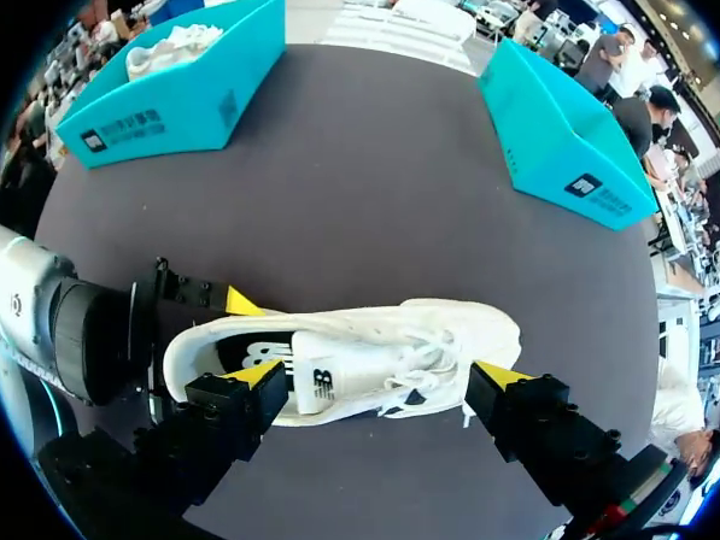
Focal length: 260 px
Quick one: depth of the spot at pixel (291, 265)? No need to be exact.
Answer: 25 cm.
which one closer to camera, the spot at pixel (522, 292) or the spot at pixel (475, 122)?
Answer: The spot at pixel (522, 292).
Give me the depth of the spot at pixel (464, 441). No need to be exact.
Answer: 22 cm.
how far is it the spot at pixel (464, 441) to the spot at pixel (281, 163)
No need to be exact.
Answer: 38 cm.
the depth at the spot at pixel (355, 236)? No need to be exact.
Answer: 26 cm.
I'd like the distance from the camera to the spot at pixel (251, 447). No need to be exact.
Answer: 7 cm.
